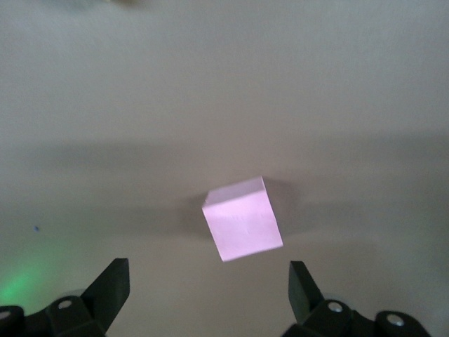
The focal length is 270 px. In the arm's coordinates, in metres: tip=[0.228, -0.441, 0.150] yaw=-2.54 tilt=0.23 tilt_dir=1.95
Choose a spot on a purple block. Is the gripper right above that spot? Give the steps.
Purple block: pixel (237, 210)
Where the gripper would land: (220, 204)
Offset right in the picture ≈ 0.015 m
Offset up in the picture ≈ -0.006 m
Picture right, in the arm's axes = (cos(yaw), sin(yaw)) = (cos(-2.54), sin(-2.54)) = (-0.824, -0.566)
Picture up, in the arm's axes = (-sin(yaw), cos(yaw)) = (0.566, -0.824)
Move = offset right × picture right + offset up × picture up = 0.015 × (-0.824, -0.566) + (-0.006) × (0.566, -0.824) = (-0.016, -0.004) m
New position = tip + move = (0.228, -0.441) + (-0.016, -0.004) = (0.212, -0.445) m
Length of the move = √((-0.016)² + (-0.004)²) = 0.016 m
Lined up (within 0.02 m)? 0.016 < 0.02, so yes
